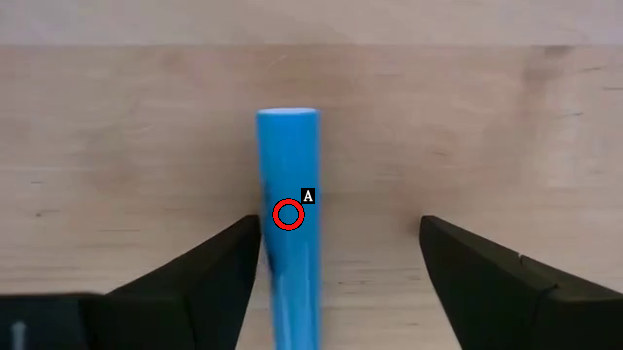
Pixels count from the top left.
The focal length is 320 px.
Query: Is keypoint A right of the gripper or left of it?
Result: left
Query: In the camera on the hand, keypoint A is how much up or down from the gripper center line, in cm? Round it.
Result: up: 1 cm
